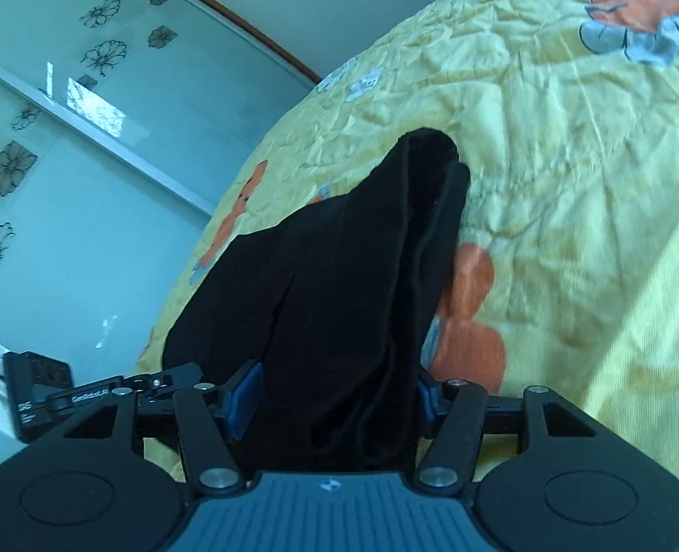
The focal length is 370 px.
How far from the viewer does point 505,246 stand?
14.9 centimetres

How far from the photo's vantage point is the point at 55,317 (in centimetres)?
79.8

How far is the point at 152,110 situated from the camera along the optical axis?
1026 millimetres

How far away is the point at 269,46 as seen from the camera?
53.03 inches

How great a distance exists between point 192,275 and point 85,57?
1.007 meters

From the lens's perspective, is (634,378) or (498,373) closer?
(634,378)

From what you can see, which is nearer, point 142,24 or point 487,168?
point 487,168

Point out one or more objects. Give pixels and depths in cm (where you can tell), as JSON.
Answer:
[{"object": "pants", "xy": [348, 286]}, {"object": "bedspread", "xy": [583, 195], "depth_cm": 12.5}]

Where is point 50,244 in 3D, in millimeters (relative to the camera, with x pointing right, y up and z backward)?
(-809, 92, -816)

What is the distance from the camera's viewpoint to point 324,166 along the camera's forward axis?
38.4 centimetres

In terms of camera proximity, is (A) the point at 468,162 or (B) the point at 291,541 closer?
(B) the point at 291,541

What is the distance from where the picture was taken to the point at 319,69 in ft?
4.731

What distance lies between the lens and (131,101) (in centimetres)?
98.2

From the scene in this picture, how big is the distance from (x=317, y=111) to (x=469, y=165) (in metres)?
0.423

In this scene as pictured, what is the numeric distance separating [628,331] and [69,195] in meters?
1.193

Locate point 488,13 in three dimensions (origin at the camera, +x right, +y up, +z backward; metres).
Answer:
(0.149, 0.260, -0.281)

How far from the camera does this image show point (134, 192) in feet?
3.249

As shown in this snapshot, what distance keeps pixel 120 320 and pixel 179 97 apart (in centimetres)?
76.3
